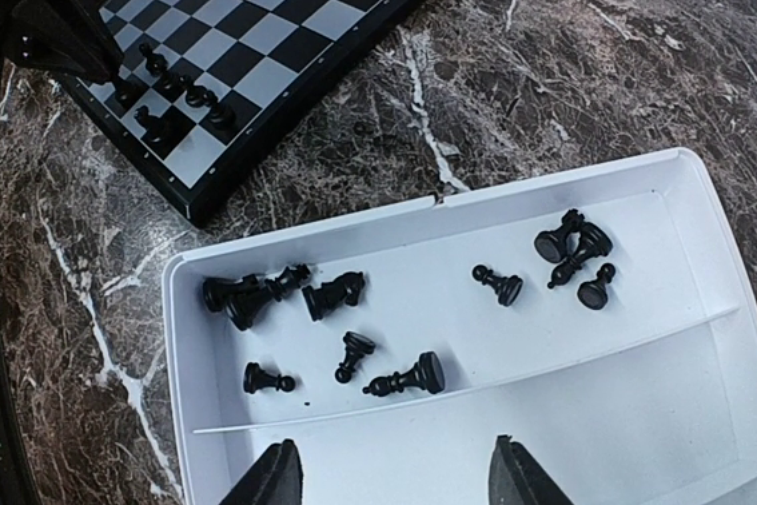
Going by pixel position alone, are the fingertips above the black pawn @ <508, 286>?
No.
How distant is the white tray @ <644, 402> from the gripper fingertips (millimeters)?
About 157 millimeters.
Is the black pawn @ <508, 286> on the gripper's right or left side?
Right.
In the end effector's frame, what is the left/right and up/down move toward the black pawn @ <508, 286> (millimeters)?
Right 52 millimeters / down 24 millimeters.
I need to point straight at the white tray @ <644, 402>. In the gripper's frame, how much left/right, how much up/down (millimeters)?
Right 121 millimeters / down 68 millimeters.
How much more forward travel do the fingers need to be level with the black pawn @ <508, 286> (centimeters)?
About 11.4 centimeters.
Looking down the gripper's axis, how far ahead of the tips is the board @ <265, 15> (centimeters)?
About 26.8 centimeters.
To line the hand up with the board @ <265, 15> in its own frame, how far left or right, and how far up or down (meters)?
Left 0.093 meters / up 0.101 meters.
